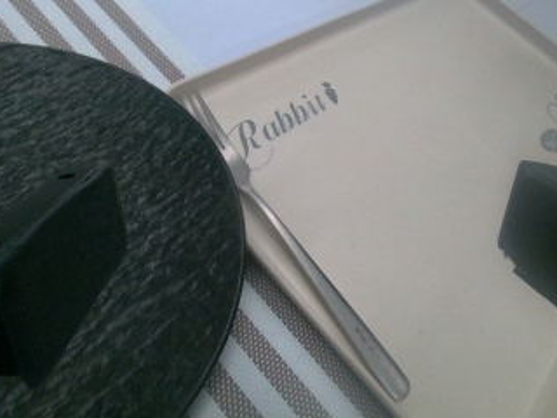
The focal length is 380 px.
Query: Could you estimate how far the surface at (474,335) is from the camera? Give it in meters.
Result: 0.200 m.
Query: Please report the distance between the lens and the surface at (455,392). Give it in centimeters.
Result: 18.3 cm.
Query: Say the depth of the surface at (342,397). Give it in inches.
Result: 6.7 in.
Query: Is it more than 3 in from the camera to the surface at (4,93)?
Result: Yes.
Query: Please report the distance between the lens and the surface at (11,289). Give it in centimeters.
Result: 5.6 cm.
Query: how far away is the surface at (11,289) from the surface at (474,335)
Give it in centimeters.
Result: 21.2 cm.
